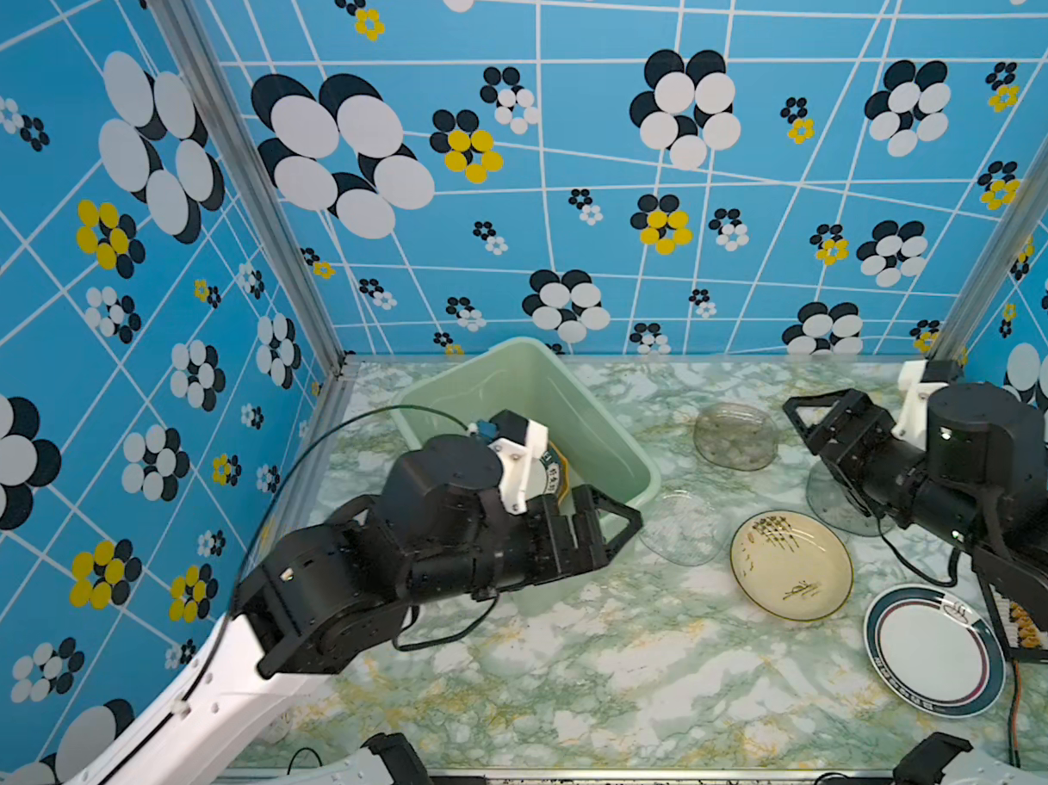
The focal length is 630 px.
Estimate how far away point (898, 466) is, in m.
0.518
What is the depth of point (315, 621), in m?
0.371
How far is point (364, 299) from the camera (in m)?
1.163
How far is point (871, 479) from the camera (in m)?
0.540
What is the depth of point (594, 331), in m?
1.231
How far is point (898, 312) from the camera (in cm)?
118.5
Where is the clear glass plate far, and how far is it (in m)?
(739, 435), 1.114 m
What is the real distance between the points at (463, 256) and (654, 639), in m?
0.701
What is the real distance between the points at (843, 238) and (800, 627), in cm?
63.7
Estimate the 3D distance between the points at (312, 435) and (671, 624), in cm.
73.9
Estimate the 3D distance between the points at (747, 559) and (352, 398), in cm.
76.0
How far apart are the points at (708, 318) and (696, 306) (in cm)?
3.8
